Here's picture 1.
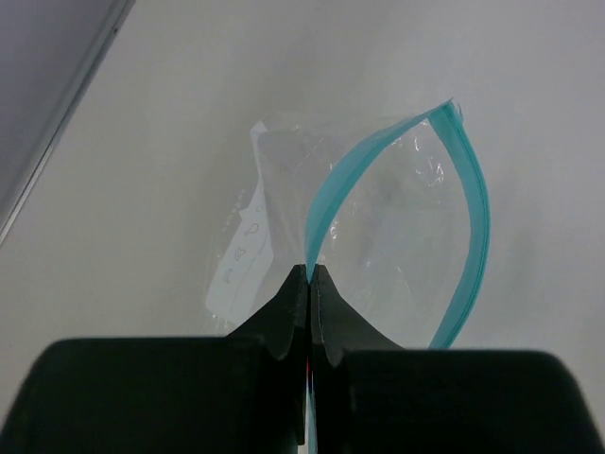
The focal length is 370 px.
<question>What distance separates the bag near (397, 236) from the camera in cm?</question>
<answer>Roughly 30.1 cm</answer>
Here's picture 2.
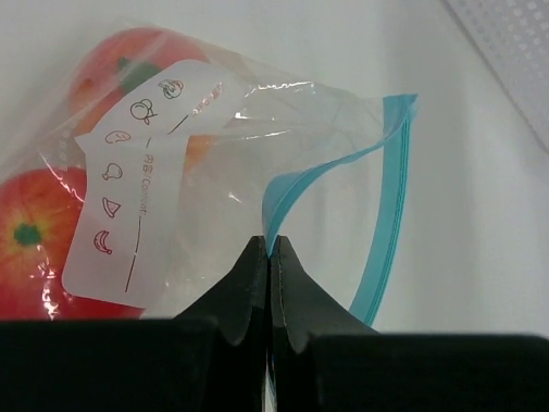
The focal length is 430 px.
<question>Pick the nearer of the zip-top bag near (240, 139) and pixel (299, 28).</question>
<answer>The zip-top bag near (240, 139)</answer>
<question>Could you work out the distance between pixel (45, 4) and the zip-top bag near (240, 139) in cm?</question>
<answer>Roughly 13.6 cm</answer>
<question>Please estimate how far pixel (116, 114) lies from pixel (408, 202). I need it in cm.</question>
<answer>Roughly 23.7 cm</answer>
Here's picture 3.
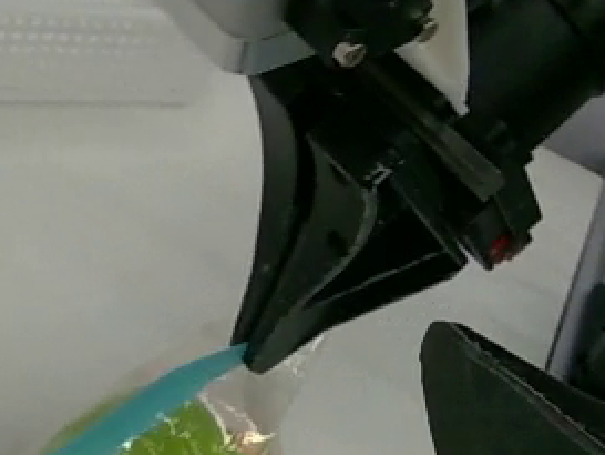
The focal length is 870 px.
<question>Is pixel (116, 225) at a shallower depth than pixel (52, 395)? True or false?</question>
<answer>False</answer>
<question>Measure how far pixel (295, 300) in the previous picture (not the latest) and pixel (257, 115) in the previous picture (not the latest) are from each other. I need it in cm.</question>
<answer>Roughly 21.2 cm</answer>
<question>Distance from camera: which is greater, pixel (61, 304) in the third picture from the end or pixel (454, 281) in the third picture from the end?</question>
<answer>Pixel (61, 304) in the third picture from the end</answer>
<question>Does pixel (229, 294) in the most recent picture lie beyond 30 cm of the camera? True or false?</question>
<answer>True</answer>
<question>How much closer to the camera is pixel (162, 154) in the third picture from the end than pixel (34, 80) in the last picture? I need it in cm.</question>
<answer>23.0 cm</answer>
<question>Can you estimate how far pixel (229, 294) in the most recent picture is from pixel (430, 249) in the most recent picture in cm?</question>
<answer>Roughly 28.4 cm</answer>
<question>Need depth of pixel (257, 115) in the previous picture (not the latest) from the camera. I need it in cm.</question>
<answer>Roughly 28.5 cm</answer>
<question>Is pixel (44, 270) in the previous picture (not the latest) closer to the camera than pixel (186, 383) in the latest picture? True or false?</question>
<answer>True</answer>
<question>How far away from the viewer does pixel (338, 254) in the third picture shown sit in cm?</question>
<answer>Roughly 24.6 cm</answer>
